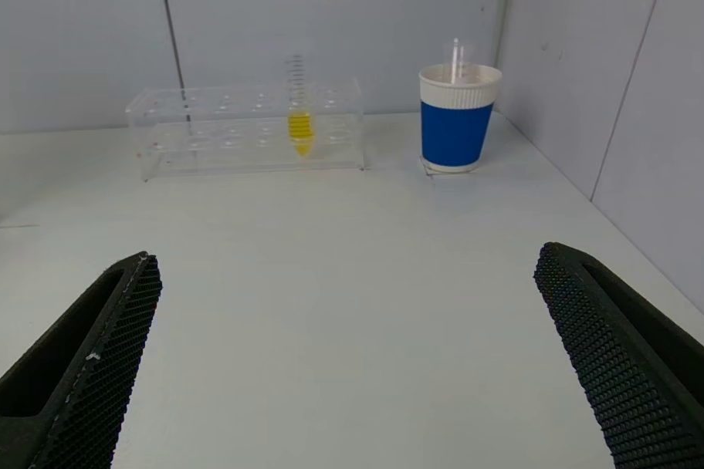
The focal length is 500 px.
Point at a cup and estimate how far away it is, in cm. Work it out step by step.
Position in the image: (458, 102)
Endpoints: (460, 70), (460, 171)
Size in pixels = 171 - 70 = 101 px
Physical size ≈ 10.0 cm
Distance = focal length · physical size / size in pixels = 500 · 10.0 / 101 = 49.5 cm
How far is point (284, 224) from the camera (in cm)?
44.4
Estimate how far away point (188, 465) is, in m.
0.25
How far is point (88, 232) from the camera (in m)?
0.45
